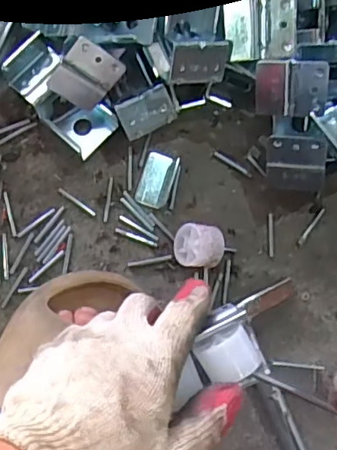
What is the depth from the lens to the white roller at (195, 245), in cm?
45.9
